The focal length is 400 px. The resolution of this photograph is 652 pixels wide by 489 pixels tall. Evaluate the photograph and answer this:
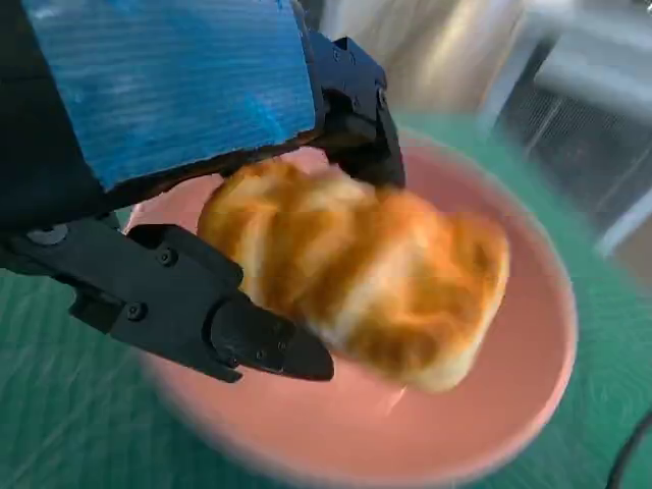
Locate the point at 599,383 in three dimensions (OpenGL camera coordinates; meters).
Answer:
(0.186, -0.092, -0.268)

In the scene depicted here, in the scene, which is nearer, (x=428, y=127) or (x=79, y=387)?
(x=79, y=387)

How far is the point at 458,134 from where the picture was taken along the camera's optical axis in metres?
0.455

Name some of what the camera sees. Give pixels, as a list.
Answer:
- bread (377, 275)

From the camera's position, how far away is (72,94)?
51 millimetres

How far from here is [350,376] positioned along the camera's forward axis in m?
0.227

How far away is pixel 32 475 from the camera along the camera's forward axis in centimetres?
17.5

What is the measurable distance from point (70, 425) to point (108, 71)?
0.199m

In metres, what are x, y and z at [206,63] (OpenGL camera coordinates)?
(-0.018, 0.028, -0.061)

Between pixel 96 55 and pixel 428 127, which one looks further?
pixel 428 127

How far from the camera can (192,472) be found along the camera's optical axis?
0.188m

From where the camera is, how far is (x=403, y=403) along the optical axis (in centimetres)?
21.2

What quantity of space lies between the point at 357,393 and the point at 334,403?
0.57 inches

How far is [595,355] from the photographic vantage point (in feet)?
0.927

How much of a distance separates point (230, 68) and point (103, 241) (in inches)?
1.46

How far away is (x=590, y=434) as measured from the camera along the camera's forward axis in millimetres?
241

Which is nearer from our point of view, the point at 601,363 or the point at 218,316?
the point at 218,316
